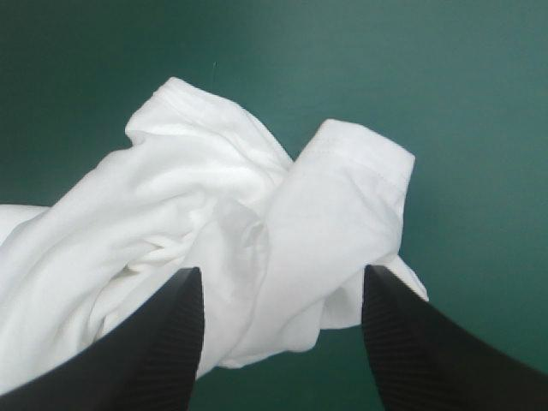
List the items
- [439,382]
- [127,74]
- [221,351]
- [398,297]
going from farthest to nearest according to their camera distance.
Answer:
[127,74] → [221,351] → [398,297] → [439,382]

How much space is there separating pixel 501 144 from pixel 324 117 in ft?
0.28

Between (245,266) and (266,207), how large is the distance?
0.03m

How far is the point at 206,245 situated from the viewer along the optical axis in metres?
0.20

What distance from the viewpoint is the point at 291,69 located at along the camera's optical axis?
222 millimetres

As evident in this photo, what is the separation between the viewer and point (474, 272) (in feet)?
0.71

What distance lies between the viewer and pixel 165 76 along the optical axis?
23.6 centimetres

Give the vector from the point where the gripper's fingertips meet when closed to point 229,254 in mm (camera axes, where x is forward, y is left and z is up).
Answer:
(67, 21, 1)

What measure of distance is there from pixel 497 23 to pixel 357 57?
0.214ft

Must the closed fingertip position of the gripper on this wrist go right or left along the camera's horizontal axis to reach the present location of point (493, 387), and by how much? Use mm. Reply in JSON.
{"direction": "right", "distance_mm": 31}

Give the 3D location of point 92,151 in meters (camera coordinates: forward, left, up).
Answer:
(0.249, 0.106, 0.020)

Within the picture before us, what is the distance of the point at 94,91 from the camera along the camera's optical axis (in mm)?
244

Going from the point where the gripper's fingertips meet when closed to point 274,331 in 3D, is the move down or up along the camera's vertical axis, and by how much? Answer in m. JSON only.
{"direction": "down", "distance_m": 0.033}

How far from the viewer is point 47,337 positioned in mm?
194

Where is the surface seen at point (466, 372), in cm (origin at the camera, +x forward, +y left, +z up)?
(6.8, -3.1, -3.0)

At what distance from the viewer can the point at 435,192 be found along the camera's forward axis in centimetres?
21.5

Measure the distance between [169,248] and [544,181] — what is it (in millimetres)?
185

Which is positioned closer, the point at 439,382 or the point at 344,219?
the point at 439,382

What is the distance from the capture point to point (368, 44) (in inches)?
8.39

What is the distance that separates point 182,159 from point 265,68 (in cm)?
6.5

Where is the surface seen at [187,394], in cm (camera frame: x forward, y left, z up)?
(10.5, 2.1, -5.1)

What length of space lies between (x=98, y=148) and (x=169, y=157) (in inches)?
2.38

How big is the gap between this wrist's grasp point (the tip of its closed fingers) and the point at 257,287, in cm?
6.7

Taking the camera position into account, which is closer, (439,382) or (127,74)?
(439,382)

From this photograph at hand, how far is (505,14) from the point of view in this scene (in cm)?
19.9

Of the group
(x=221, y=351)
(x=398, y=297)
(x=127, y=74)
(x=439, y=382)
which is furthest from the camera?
(x=127, y=74)
